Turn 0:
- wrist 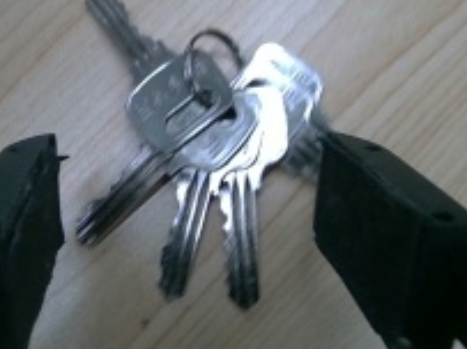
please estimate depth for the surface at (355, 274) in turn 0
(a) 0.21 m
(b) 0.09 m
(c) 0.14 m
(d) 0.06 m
b
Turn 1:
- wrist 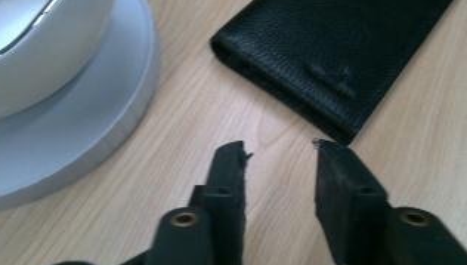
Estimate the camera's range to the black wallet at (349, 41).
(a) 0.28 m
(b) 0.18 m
b
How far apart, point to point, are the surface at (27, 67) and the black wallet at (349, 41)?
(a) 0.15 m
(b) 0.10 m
a
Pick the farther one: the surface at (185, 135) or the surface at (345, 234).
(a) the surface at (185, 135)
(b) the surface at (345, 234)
a
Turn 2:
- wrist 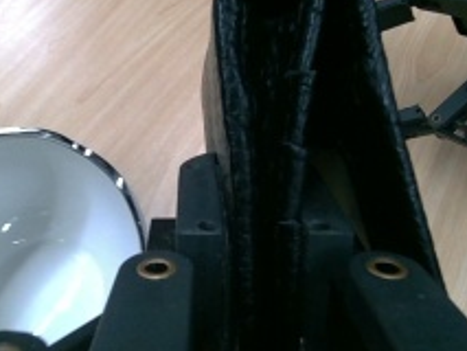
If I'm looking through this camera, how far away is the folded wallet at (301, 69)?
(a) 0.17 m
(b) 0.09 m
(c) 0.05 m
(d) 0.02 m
b
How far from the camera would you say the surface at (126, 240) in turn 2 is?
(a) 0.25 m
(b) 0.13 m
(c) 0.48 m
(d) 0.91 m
a
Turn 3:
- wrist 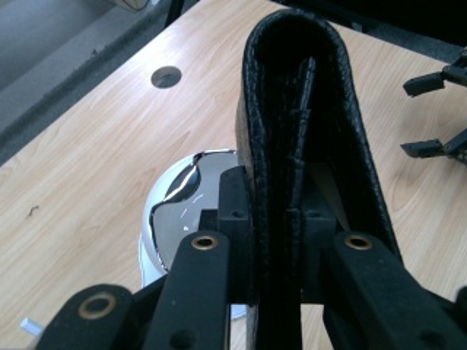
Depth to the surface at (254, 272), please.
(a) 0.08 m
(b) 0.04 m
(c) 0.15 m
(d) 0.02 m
a
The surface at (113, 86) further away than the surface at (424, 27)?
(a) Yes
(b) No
b
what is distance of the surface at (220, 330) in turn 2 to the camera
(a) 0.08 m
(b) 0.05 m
a
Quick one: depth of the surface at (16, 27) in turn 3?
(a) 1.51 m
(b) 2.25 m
a
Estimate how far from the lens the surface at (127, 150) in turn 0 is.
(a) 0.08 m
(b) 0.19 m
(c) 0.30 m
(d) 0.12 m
d
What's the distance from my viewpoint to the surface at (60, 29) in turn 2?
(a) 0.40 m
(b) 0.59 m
a
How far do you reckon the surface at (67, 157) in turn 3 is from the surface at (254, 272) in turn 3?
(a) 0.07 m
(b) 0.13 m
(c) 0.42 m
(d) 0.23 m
c
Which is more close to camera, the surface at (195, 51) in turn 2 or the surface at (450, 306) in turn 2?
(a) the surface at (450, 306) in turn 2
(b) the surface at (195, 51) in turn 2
a
